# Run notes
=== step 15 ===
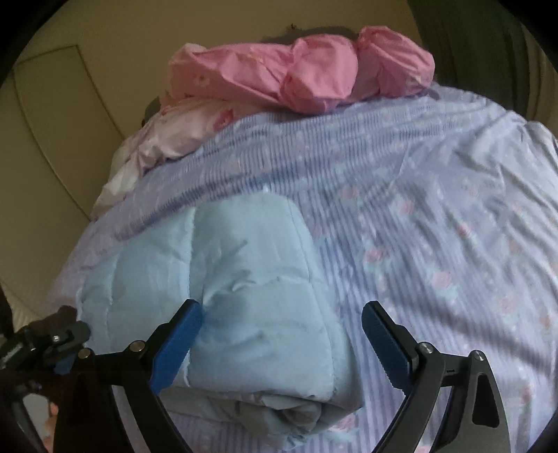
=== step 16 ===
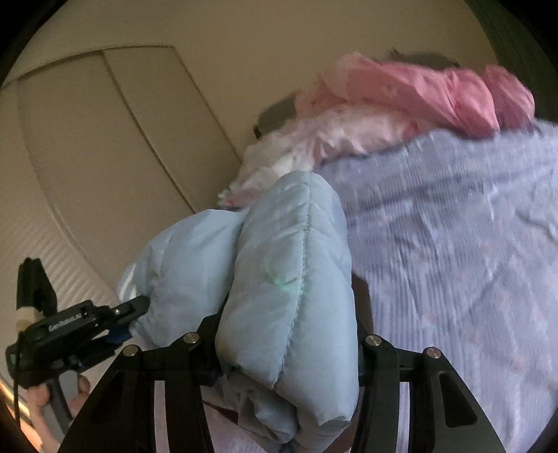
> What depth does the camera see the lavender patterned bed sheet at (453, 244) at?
9.3 inches
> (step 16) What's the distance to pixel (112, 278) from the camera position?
35.0 inches
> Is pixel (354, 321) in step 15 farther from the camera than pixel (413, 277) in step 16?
nope
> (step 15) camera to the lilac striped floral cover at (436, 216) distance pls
7.0 inches
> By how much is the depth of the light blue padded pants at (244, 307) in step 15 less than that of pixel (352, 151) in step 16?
18.2 inches
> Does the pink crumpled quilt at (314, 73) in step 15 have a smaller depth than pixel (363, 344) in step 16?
nope
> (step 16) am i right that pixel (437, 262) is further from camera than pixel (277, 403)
yep
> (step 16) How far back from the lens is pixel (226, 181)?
74.4 inches
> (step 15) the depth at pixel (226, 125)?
18.9 inches
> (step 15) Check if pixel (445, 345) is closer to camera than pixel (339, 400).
nope
